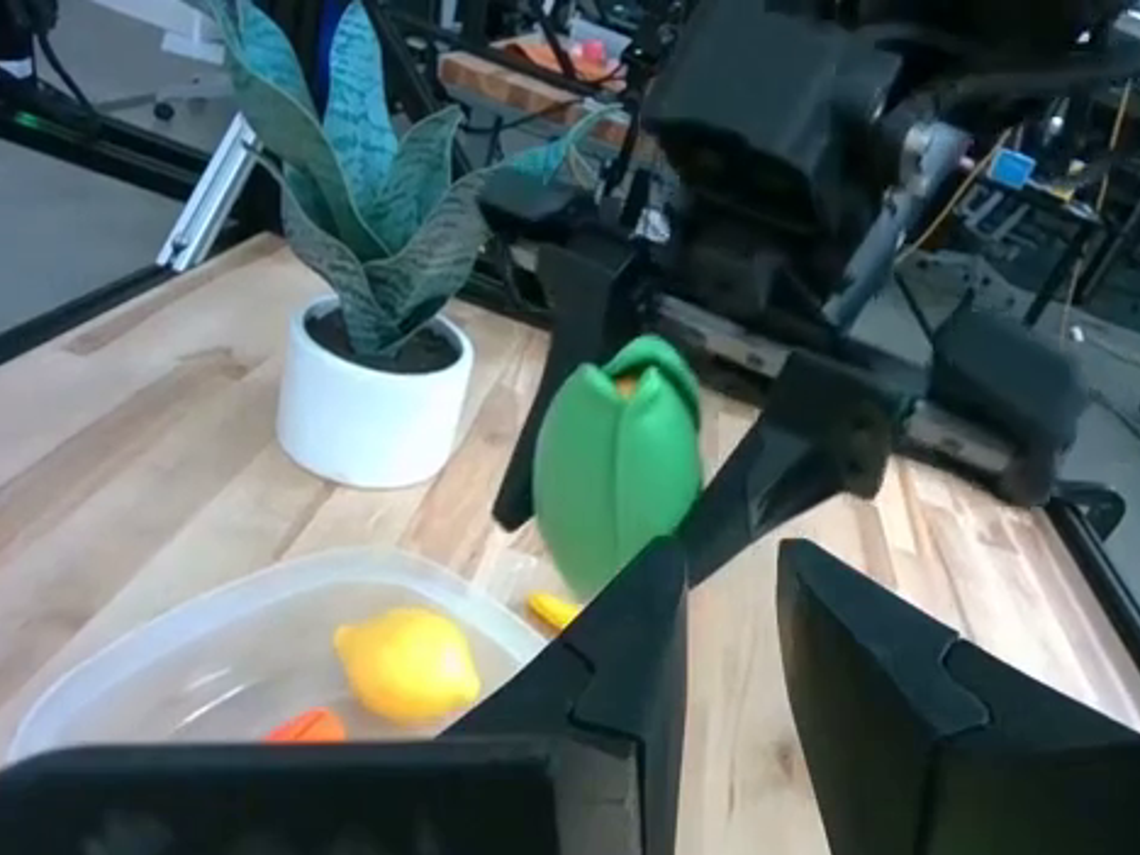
<question>Which way, right or left, is the wrong direction to pan the camera to centre the plant?</question>
<answer>right</answer>
<question>Scanning the photo bottom row first and moving up, which gets encountered earlier, the plant or the yellow lemon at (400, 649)?</question>
<answer>the yellow lemon</answer>
